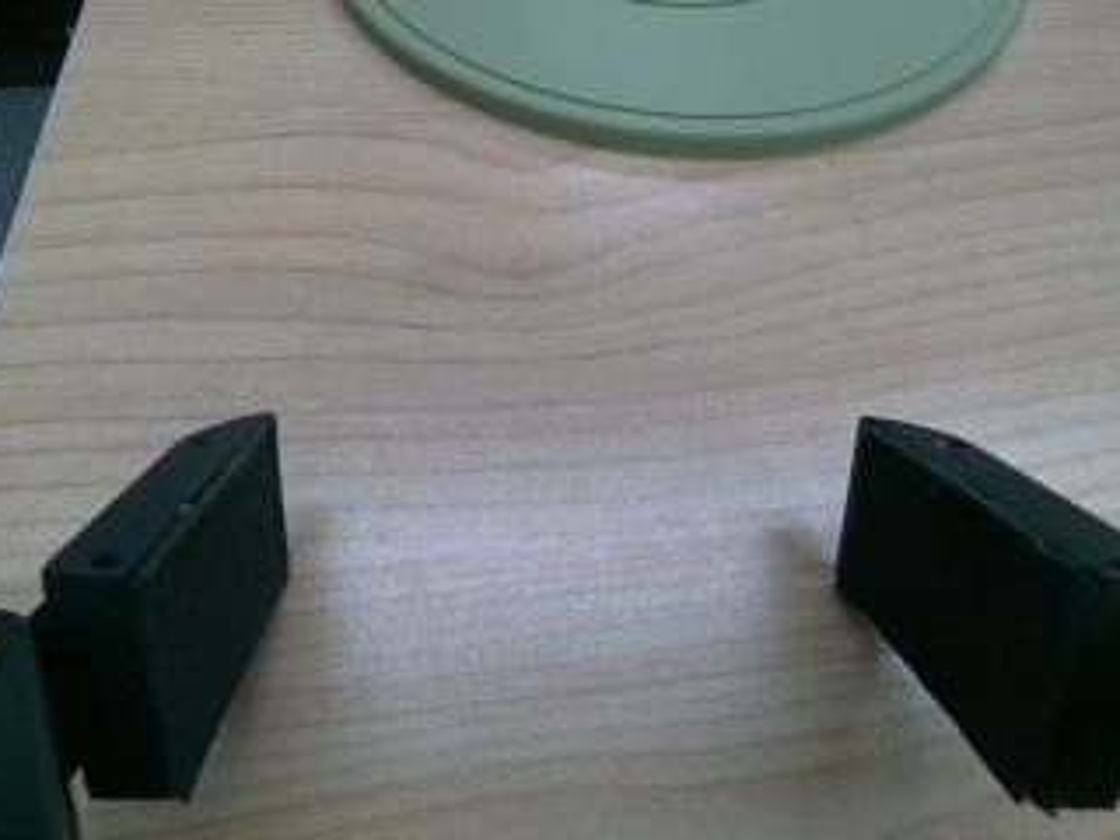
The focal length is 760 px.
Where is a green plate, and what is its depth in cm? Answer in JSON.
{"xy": [684, 78], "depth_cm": 14.4}
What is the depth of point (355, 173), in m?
0.138
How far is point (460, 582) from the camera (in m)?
0.102
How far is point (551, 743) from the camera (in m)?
0.092
